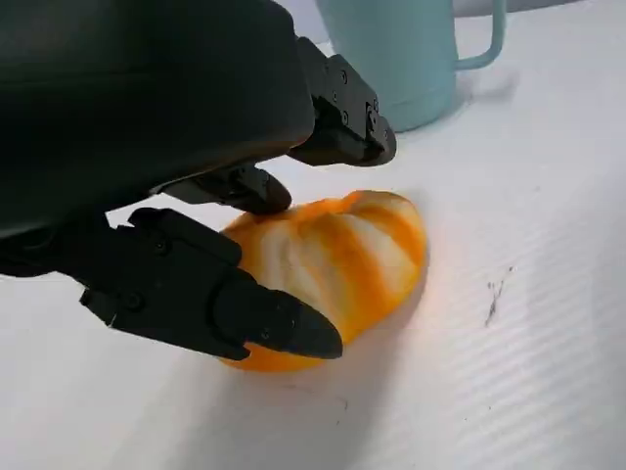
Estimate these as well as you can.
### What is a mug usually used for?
Holding drinks

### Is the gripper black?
Yes, the gripper is black.

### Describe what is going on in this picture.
A black robotic gripper reaches in from the left, with its fingers around a rounded orange and white object. The object sits on a white surface that has a few dark marks on it. Behind it stands a light blue-green container with a handle.

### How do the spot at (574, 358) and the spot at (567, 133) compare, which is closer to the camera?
The closer one is the spot at (574, 358).

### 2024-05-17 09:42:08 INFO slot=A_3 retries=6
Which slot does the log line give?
The log line gives slot A_3.

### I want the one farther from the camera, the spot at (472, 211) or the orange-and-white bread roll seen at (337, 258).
The spot at (472, 211) is more distant.

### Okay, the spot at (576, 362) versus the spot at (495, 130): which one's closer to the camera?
Should be the spot at (576, 362).

